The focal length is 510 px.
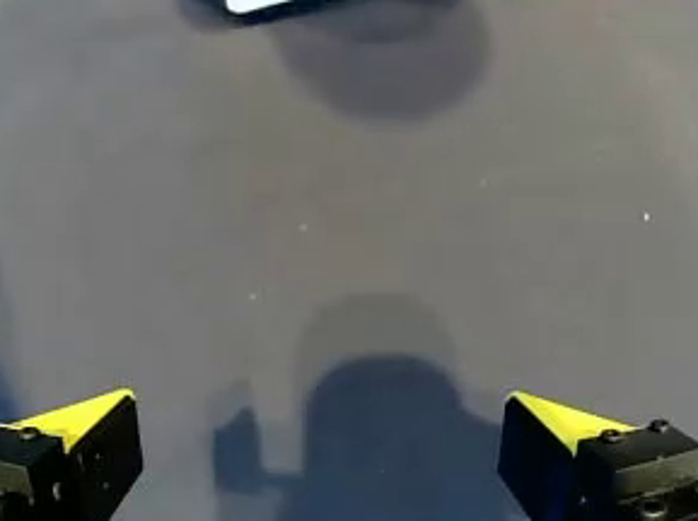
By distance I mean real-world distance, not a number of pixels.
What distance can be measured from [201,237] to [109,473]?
15.1 centimetres

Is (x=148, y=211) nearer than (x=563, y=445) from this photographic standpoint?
No

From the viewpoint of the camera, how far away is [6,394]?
223mm

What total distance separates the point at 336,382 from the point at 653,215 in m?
0.171

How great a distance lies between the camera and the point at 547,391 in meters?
0.209

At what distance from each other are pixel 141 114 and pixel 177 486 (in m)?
0.190

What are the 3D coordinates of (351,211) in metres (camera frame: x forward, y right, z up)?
(0.229, 0.001, 0.022)

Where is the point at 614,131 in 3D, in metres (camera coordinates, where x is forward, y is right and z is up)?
(0.227, 0.136, 0.063)

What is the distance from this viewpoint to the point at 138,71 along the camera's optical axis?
0.251 meters

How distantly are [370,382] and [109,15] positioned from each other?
0.259 metres

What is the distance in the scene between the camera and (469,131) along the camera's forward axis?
0.232m

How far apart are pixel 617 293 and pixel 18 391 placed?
30.5cm

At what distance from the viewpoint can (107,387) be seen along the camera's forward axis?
222mm

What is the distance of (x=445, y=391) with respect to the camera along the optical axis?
8.38 inches

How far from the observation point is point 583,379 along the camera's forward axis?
0.685ft

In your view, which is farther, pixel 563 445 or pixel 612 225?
pixel 612 225

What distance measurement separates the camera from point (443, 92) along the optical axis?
0.775 ft

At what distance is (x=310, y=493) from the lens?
20.8 centimetres

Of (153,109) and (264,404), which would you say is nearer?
(264,404)

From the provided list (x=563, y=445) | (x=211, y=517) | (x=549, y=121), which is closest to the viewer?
(x=563, y=445)

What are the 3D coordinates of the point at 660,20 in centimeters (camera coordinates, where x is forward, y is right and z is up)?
(23.6, 18.9, 13.7)

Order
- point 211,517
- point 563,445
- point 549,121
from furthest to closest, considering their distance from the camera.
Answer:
point 549,121, point 211,517, point 563,445

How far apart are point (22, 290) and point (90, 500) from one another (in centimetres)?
19.8
